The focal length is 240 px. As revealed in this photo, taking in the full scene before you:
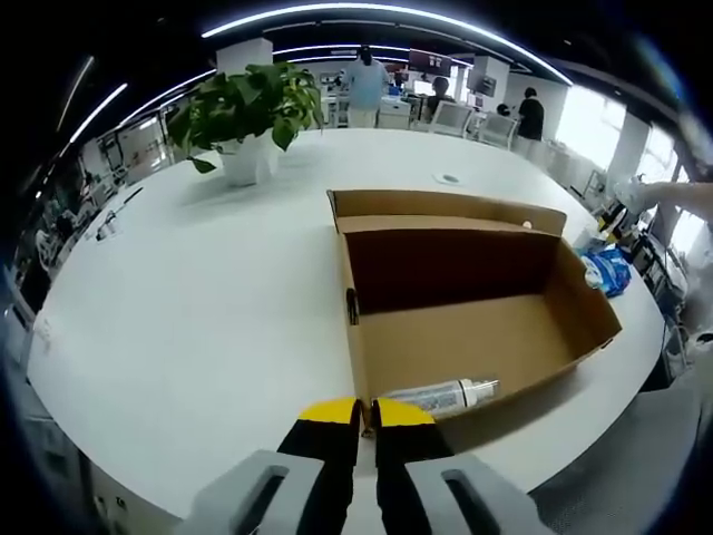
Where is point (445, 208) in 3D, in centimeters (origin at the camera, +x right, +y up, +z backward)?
(12.5, 13.2, -35.1)

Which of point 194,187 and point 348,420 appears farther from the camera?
point 194,187

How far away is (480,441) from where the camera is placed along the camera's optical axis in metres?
0.167

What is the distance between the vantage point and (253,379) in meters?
0.199

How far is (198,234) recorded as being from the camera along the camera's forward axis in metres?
0.344

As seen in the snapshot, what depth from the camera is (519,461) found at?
0.482 feet

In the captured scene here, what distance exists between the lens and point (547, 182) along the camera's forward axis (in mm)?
685

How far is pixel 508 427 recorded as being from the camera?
17.3 centimetres

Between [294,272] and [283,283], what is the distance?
2.2 centimetres

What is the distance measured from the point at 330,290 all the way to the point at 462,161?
655 millimetres

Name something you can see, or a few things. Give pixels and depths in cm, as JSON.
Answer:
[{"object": "bottle", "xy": [442, 395], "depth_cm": 16.8}, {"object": "potted plant", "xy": [247, 117], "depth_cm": 30.8}, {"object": "shoe box", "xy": [468, 307], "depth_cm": 26.2}, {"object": "white table", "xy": [201, 300], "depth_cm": 25.4}]

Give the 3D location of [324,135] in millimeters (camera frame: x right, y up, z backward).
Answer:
(-165, 593, -749)

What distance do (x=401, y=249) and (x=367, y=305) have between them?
7.5 centimetres

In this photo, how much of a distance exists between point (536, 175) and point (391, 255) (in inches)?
37.66

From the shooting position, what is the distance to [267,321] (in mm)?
242

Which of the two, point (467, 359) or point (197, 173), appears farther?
point (197, 173)

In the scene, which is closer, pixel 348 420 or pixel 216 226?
pixel 348 420

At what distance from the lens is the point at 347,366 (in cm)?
21.6
